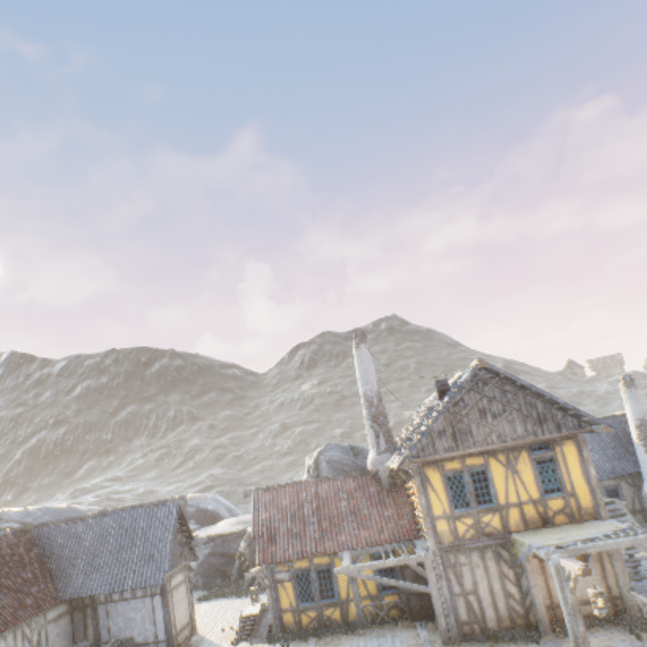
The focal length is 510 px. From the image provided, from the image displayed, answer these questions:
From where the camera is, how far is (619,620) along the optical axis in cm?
1596

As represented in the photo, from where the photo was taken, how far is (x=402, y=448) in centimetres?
1982

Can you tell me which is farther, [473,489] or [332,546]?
[332,546]

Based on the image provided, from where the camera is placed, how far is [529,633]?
15.9 metres

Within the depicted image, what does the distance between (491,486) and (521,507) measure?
113 cm

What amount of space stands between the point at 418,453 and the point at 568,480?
5.02 metres

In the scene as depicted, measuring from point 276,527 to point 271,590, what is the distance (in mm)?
2472

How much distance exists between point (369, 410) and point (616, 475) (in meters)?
14.6

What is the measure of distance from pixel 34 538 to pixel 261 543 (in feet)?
35.2

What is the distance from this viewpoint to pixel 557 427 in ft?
58.0

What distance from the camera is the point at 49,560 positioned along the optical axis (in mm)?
20409

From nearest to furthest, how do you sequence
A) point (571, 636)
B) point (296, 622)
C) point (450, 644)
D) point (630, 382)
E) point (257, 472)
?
point (571, 636)
point (450, 644)
point (296, 622)
point (630, 382)
point (257, 472)

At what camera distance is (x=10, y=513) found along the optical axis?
34779mm

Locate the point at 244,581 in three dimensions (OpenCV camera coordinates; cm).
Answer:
(-477, 1552, 2858)

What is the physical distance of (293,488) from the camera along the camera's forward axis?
22.5 metres

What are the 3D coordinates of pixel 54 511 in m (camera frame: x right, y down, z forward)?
(-20.70, 14.72, 36.17)

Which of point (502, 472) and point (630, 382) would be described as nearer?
point (502, 472)

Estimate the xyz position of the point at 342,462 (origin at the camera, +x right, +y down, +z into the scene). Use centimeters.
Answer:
(100, 859, 2982)

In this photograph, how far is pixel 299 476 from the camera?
68.7 m

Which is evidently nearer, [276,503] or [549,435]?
[549,435]

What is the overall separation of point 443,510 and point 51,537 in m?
17.3

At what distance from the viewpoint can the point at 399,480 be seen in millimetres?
22028

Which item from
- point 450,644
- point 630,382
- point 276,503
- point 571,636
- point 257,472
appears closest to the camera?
point 571,636
